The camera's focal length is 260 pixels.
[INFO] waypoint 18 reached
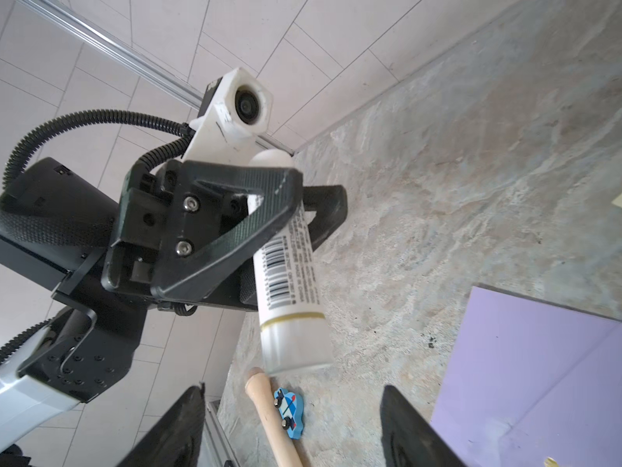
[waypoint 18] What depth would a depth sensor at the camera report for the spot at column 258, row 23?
~493 millimeters
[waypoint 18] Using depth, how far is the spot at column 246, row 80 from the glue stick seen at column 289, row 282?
~139 millimeters
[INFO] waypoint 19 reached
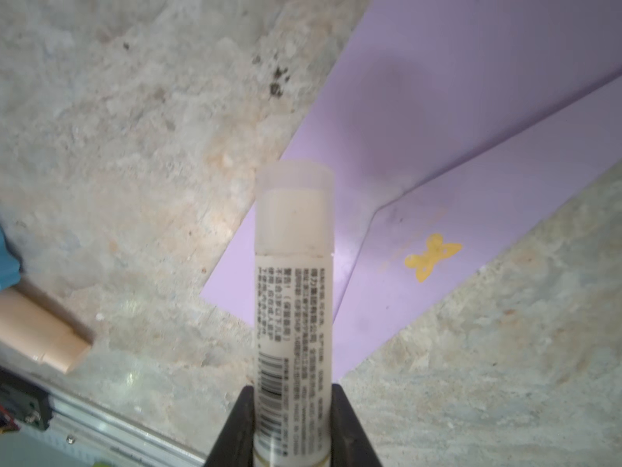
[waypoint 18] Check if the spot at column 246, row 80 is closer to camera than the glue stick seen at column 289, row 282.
nope
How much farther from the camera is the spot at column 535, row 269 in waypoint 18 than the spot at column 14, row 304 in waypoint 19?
63 millimeters
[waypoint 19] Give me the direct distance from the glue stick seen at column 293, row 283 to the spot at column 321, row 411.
~35 millimeters
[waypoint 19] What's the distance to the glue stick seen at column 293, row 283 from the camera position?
~72 millimeters
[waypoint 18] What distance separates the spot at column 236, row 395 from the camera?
~585 millimeters
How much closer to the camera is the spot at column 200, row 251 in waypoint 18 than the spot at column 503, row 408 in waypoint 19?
63 millimeters
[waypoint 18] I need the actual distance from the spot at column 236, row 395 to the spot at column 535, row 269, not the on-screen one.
~601 millimeters
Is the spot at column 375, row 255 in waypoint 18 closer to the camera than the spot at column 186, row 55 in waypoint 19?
nope
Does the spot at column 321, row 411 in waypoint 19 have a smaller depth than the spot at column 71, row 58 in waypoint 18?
yep
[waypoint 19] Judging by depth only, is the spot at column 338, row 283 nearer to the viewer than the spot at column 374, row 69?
nope
